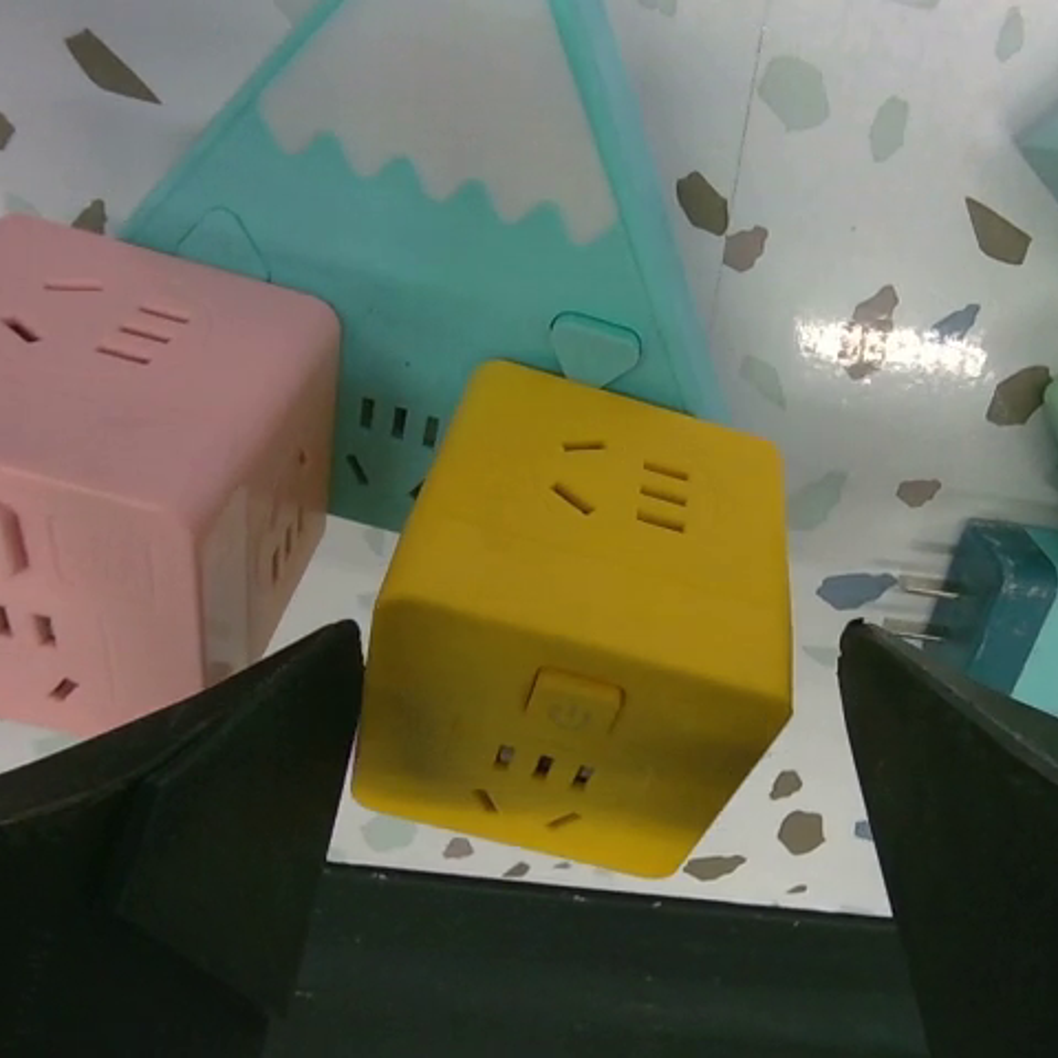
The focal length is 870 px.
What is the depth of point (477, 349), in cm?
15.4
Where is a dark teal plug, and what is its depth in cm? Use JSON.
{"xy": [1043, 618], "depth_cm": 19.3}
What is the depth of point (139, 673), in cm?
12.8
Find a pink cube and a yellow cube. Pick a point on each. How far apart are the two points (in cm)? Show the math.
Pink cube: pixel (95, 486), depth ~ 10.9 cm
Yellow cube: pixel (580, 618), depth ~ 11.7 cm
Offset in the image plane ~ 6.4 cm
Depth offset = 11.7 - 10.9 = 0.8 cm
Straight-line distance = sqrt(offset in the image plane**2 + depth offset**2) = sqrt(6.4**2 + 0.8**2) = 6.4 cm
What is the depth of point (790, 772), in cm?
25.6
